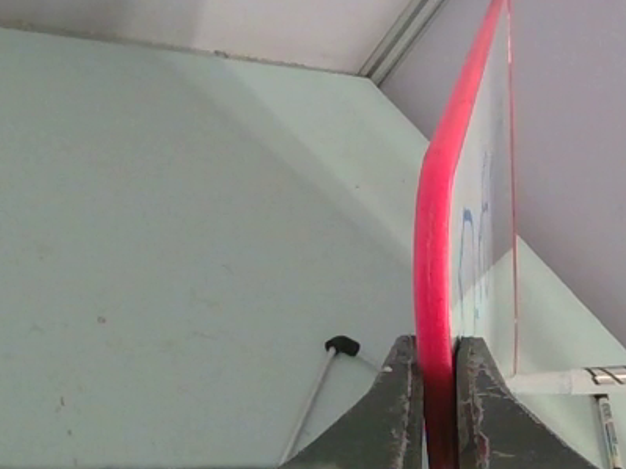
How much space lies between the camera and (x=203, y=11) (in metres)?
0.682

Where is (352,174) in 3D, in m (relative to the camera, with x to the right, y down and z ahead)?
(0.042, -0.061, 0.698)

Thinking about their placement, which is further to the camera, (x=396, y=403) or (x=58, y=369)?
(x=58, y=369)

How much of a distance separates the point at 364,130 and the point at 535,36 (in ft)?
0.820

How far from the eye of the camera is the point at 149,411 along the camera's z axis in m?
0.364

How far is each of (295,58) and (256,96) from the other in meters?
0.147

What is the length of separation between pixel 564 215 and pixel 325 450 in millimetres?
805

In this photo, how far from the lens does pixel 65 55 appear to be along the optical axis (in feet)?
1.874

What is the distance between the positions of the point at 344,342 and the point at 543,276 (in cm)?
40.1

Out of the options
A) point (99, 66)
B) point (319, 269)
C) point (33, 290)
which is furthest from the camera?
point (99, 66)

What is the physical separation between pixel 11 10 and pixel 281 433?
386 millimetres

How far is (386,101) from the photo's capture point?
92.9 centimetres

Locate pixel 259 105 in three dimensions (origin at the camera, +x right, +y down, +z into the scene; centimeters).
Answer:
(-4.8, -12.7, 69.9)

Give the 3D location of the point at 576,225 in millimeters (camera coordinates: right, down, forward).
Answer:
(334, -13, 815)

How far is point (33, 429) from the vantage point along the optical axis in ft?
1.077

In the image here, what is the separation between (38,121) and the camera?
0.494m

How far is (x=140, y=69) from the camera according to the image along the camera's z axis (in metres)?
0.620

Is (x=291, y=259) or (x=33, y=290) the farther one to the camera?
(x=291, y=259)

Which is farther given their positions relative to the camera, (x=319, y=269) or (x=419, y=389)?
(x=319, y=269)

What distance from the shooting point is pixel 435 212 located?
11.6 cm

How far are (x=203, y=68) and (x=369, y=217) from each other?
0.213 metres

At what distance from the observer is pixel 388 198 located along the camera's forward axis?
0.703m

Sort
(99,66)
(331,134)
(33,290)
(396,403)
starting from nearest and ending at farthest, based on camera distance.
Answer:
(396,403)
(33,290)
(99,66)
(331,134)
